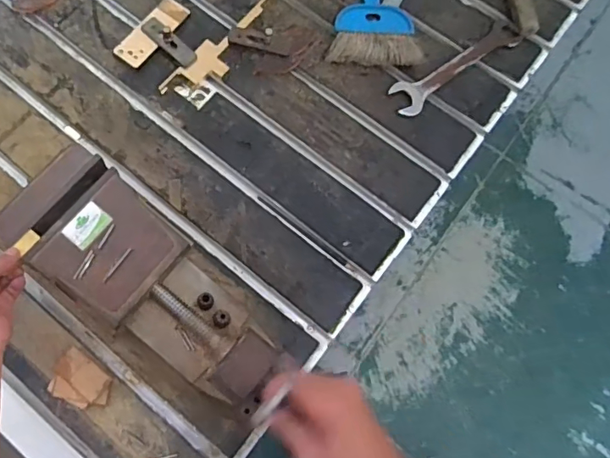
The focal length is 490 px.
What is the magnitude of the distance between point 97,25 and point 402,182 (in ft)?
1.740

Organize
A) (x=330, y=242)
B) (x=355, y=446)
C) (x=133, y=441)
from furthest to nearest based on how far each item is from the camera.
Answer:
(x=330, y=242) > (x=133, y=441) > (x=355, y=446)

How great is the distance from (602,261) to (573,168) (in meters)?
0.294

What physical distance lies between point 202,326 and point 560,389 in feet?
4.258

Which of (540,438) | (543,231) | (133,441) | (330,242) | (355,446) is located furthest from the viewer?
(543,231)

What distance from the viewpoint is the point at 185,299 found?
22.79 inches

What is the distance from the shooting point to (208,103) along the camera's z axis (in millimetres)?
729

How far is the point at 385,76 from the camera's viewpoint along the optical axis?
31.27 inches

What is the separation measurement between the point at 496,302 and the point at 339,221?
99.3 cm

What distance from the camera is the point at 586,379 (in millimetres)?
1550

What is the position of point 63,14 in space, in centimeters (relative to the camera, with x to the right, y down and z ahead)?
(-38.3, -34.1, 72.1)

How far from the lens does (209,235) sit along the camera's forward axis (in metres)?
0.674

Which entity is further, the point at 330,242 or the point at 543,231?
the point at 543,231

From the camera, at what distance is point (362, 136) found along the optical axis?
754 mm

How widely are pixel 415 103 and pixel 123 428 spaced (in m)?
0.615

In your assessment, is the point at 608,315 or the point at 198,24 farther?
the point at 608,315

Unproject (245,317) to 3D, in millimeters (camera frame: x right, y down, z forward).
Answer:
(-74, 105, 587)

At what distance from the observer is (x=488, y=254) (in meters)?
1.573

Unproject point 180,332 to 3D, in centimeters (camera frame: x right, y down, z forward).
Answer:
(-14.8, 12.1, 56.8)

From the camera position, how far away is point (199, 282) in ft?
1.941

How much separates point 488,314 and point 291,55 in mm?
1065

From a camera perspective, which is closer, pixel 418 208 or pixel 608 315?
pixel 418 208

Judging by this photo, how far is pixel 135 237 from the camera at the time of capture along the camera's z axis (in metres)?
0.540
